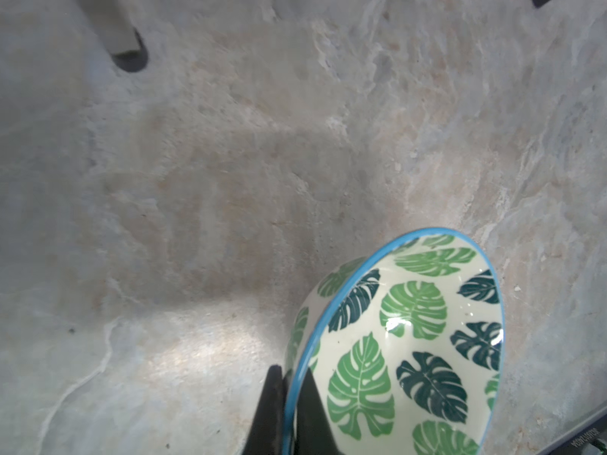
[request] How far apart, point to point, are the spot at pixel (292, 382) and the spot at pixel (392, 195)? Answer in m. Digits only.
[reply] 0.142
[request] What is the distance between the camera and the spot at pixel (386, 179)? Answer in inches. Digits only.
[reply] 7.1
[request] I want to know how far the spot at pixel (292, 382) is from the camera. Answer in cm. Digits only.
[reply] 7.2
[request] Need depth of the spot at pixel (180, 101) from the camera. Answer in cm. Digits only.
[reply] 12.8
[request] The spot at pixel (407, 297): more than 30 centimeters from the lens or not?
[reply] nope
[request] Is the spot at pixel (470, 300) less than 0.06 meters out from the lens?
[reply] nope
